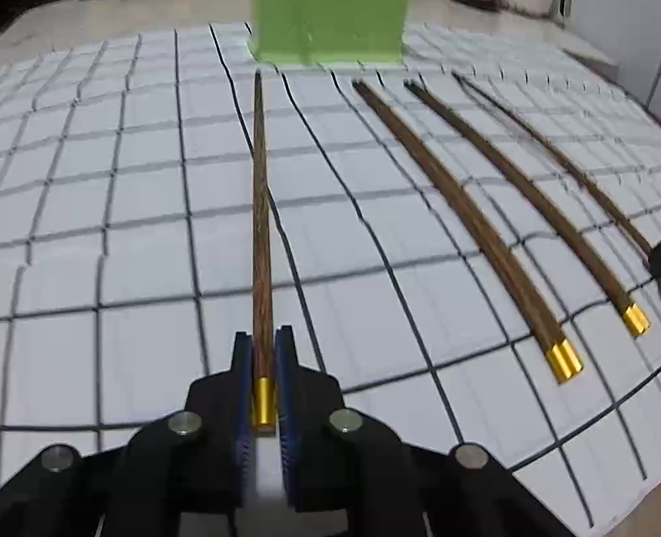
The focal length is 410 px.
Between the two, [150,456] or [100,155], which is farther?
[100,155]

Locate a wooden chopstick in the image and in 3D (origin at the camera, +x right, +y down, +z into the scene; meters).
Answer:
(261, 225), at (-0.030, -0.019, 0.177)

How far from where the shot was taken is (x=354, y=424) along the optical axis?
7.8 cm

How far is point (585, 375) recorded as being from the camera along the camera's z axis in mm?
148

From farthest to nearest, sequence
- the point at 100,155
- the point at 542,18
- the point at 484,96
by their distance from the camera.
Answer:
the point at 542,18 > the point at 484,96 > the point at 100,155

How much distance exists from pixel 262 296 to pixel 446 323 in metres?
0.074

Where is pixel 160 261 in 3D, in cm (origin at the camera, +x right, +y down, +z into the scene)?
(-7.0, -0.2, 15.8)

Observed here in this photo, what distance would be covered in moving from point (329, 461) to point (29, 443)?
0.106 meters

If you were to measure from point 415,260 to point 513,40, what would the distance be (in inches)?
20.83

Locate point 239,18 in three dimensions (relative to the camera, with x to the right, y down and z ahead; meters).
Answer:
(-0.099, -0.300, 0.410)

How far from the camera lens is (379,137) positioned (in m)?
0.244

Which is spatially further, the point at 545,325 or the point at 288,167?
the point at 288,167

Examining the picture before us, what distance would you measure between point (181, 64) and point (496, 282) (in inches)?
11.68

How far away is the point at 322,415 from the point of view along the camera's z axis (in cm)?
8.5

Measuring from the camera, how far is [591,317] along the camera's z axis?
0.554ft

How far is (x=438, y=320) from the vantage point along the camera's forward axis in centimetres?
16.0

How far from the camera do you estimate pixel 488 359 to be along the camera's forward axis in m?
0.150

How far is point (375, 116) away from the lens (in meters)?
0.262
